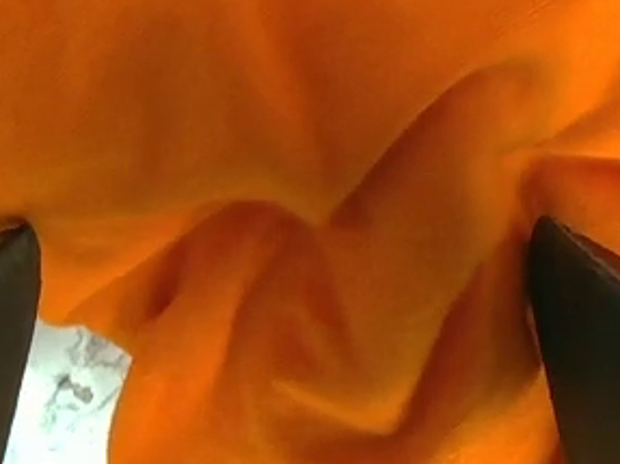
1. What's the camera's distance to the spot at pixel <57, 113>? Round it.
Approximately 12 centimetres.
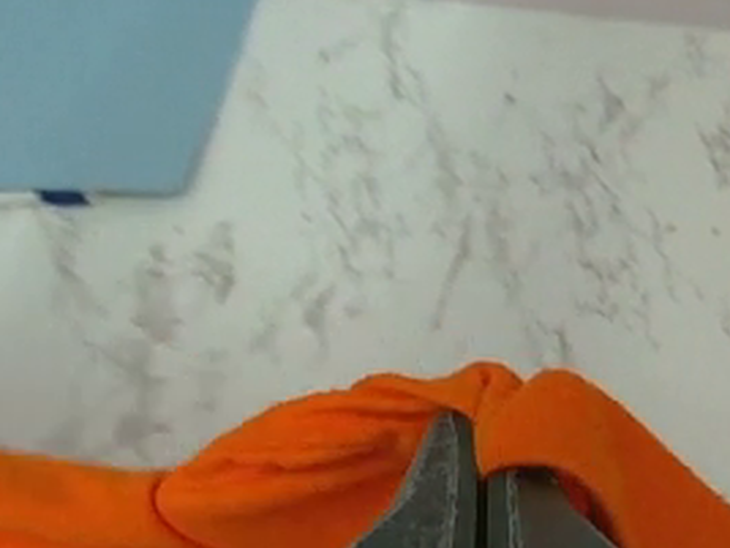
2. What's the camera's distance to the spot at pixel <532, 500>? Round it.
Approximately 11 centimetres.
